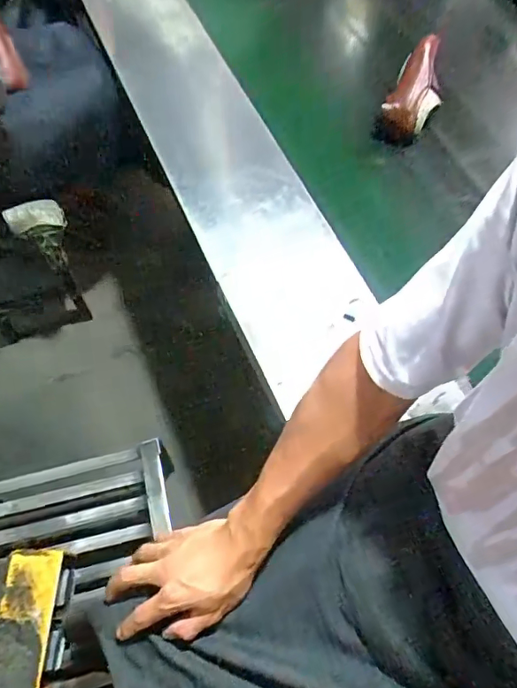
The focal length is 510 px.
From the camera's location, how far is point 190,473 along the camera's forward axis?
1.281m

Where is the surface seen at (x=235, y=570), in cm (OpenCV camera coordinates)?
(-2.3, 23.3, 51.9)

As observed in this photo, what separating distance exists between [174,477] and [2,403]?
0.596 m

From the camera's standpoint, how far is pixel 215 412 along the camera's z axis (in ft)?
4.260

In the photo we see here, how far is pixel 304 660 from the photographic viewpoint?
1.712 ft

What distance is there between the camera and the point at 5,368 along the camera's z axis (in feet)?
4.849

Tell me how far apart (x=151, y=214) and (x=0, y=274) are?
0.415 meters

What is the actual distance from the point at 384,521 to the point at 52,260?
3.571 ft

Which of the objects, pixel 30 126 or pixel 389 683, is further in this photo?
pixel 30 126

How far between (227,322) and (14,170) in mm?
573

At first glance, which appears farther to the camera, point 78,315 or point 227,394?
point 78,315

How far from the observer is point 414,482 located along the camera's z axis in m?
0.555

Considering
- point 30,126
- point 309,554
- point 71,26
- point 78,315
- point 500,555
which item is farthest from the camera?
point 78,315

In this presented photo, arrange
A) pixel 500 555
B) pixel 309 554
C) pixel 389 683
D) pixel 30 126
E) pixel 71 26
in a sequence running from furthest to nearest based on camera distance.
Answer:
pixel 71 26
pixel 30 126
pixel 309 554
pixel 389 683
pixel 500 555

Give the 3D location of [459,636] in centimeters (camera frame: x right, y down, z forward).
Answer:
(19.7, 28.7, 49.7)

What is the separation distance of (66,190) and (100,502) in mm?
719

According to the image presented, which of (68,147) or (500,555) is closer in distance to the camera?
(500,555)

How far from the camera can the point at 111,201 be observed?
4.111 feet

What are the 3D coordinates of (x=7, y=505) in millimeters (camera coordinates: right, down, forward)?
(-525, 338, 1059)

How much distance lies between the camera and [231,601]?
521 mm

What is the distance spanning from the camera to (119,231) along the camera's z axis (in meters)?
1.323

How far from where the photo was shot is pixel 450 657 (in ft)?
1.609

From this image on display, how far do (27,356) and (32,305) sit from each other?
168 millimetres
